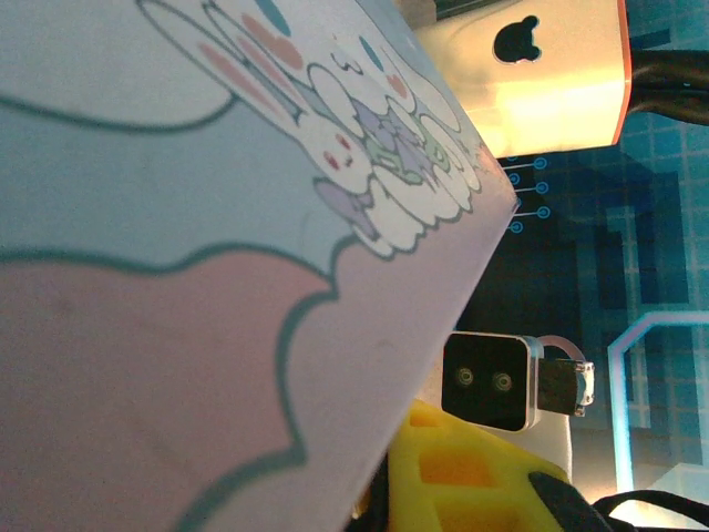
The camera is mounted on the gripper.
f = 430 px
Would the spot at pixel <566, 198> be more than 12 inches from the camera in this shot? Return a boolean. true
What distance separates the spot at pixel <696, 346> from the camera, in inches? 21.4 inches
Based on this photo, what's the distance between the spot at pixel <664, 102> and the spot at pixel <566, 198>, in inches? 8.7 inches
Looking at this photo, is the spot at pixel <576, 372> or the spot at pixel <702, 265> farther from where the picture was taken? the spot at pixel <702, 265>
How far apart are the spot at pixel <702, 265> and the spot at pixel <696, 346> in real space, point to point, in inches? 4.1 inches
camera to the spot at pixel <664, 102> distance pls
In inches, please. 15.9 inches
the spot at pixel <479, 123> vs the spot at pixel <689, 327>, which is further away the spot at pixel <689, 327>
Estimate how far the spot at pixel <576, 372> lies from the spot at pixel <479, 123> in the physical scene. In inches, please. 11.7 inches
